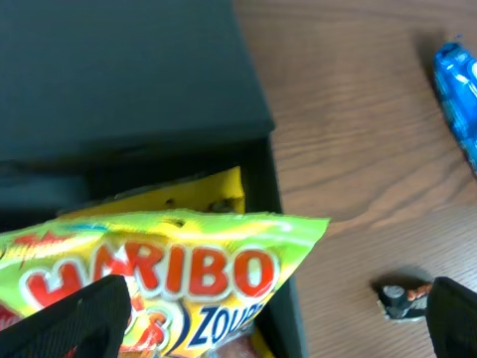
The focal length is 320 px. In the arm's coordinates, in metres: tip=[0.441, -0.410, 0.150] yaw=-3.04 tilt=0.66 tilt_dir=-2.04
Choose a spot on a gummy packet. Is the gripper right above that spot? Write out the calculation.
Gummy packet: at (206, 264)
Going straight down, the gripper lands at: (227, 264)
Gap right in the picture: about -0.009 m
Gap up in the picture: about 0.001 m
Picture right, in the arm's axes = (cos(yaw), sin(yaw)) = (cos(-3.04), sin(-3.04)) = (-0.995, -0.101)
Picture up, in the arm's axes = (-sin(yaw), cos(yaw)) = (0.101, -0.995)
Move = gap right * picture right + gap up * picture up = -0.009 * (-0.995, -0.101) + 0.001 * (0.101, -0.995) = (0.009, 0.000) m
Goal = tip + move = (0.441, -0.410) + (0.009, 0.000) = (0.450, -0.410) m
Distance to move = sqrt(0.009^2 + 0.000^2) = 0.009 m
Lined up (within 0.02 m)? 0.009 < 0.02, so yes
